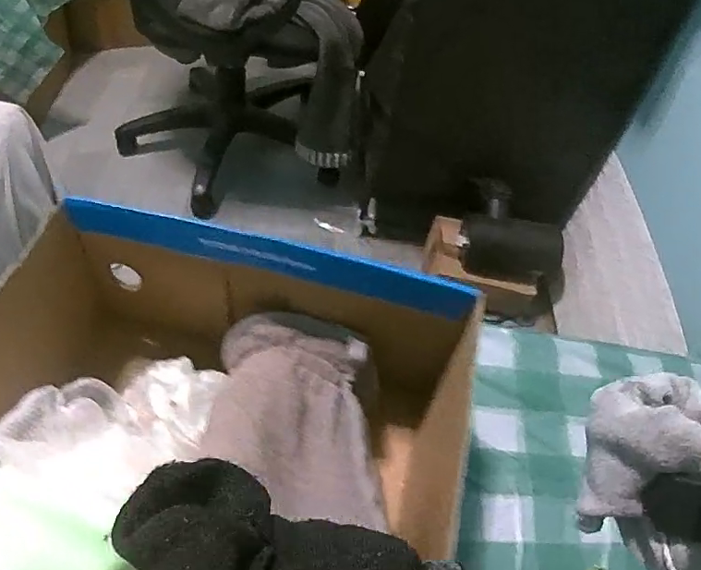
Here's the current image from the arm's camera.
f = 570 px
Next, the distance between the green-and-white checked cloth at pixel (597, 398) and the grey knitted garment at pixel (301, 417). I need it in m. Tell me briefly. Estimated: 0.145 metres.
From the camera's point of view, is the grey knitted garment at pixel (301, 417) more than 0.6 metres away? Reply YES or NO. NO
From this vantage point, how far off is the green-and-white checked cloth at pixel (597, 398), in m? Tell me briefly. 0.150 metres from the camera.
